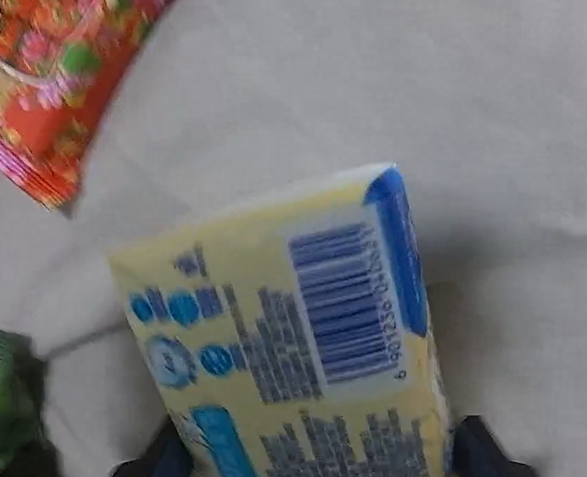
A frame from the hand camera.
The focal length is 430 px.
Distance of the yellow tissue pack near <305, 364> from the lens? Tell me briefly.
Maybe 8.4 centimetres.
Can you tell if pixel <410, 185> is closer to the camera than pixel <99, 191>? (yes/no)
yes
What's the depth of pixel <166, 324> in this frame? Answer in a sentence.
The camera is 8.9 centimetres from pixel <166, 324>.
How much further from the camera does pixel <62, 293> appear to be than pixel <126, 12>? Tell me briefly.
by 2.6 centimetres
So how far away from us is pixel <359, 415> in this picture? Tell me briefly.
8.5 centimetres from the camera.
